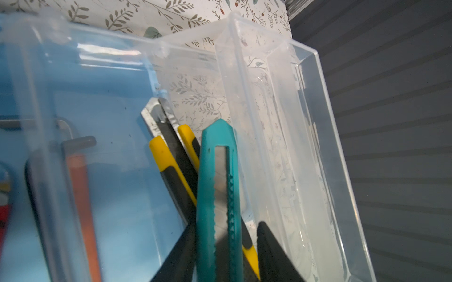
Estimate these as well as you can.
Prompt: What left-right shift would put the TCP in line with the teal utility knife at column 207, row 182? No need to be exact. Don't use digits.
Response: One centimetre to the left.

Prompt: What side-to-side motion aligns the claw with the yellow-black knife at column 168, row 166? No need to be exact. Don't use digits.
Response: Three centimetres to the left.

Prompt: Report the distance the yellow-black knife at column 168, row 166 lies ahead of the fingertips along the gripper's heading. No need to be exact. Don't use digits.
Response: Two centimetres.

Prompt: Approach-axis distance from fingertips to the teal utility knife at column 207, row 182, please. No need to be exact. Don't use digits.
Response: One centimetre.

